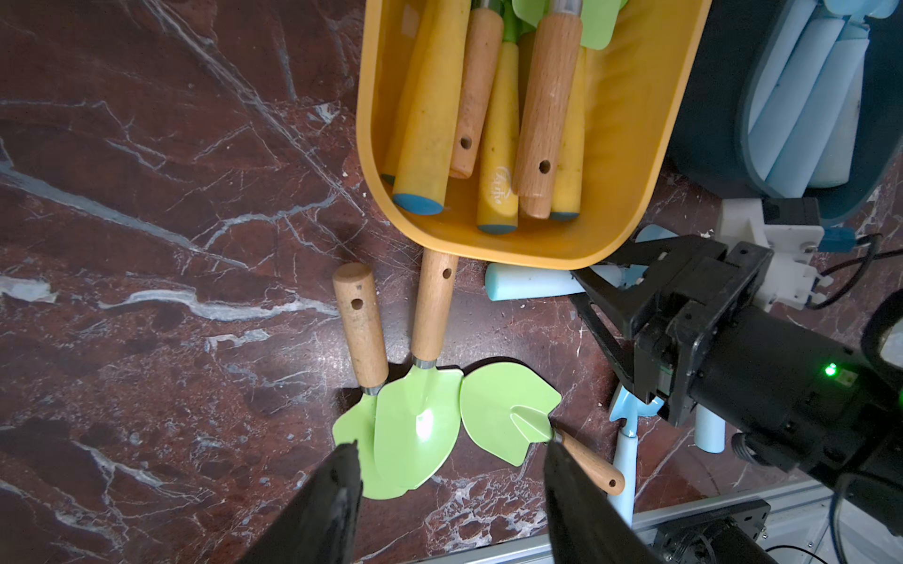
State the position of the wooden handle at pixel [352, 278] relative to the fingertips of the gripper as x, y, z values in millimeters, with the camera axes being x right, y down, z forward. (-55, -51, 83)
